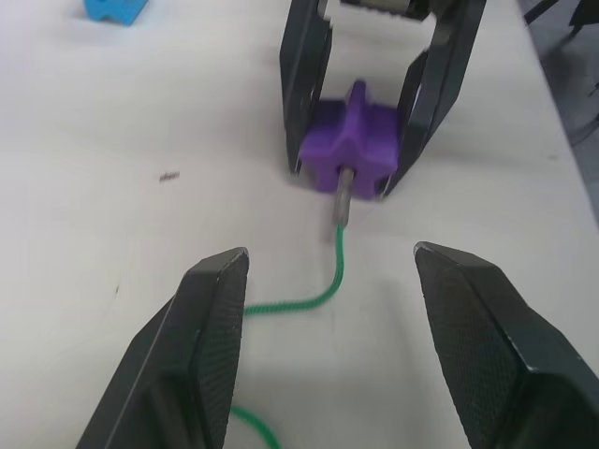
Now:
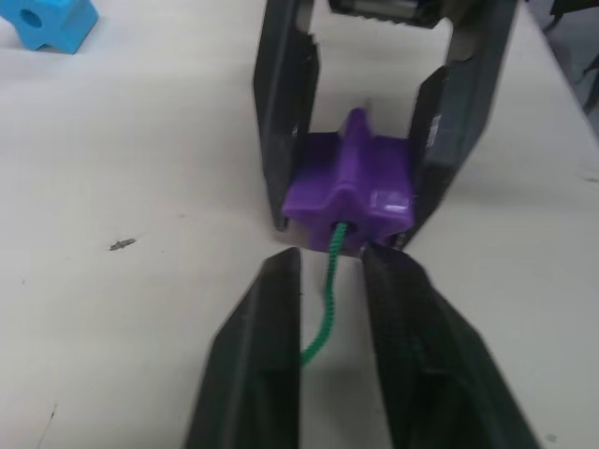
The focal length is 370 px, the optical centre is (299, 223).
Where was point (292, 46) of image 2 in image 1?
[315, 27]
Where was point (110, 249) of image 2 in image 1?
[160, 179]
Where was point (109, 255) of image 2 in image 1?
[159, 184]
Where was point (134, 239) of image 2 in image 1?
[178, 173]
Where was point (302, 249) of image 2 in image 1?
[310, 190]
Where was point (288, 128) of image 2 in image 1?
[307, 90]
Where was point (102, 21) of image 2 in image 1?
out of view
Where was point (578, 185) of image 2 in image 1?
[541, 161]
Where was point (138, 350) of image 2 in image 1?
[180, 251]
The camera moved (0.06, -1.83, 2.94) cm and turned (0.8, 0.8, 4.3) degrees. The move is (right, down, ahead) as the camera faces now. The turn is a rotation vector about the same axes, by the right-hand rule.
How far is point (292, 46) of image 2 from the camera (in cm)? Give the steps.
In image 1: (315, 27)
Lens distortion: small
Without the rotation = (315, 27) rotated by (-0.8, -0.8, -4.3) degrees = (295, 33)
Disparity in y = 33 − 46 = -13 px
Pixels from centre = 33 − 223 = -190 px
Depth = (focal length × move down − pixels from centre × move ahead) / disparity = (370 × (-1.83) − (-190) × 2.94) / (-13) = (-677.1 − (-558.6)) / (-13) = -118.5 / (-13) = 9.1 cm
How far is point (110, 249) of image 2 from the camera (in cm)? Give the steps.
In image 1: (160, 179)
Lens distortion: small
Without the rotation = (160, 179) rotated by (-0.8, -0.8, -4.3) degrees = (152, 195)
Disparity in y = 195 − 249 = -54 px
Pixels from centre = 195 − 223 = -28 px
Depth = (focal length × move down − pixels from centre × move ahead) / disparity = (370 × (-1.83) − (-28) × 2.94) / (-54) = (-677.1 − (-82.32)) / (-54) = -594.78 / (-54) = 11.0 cm
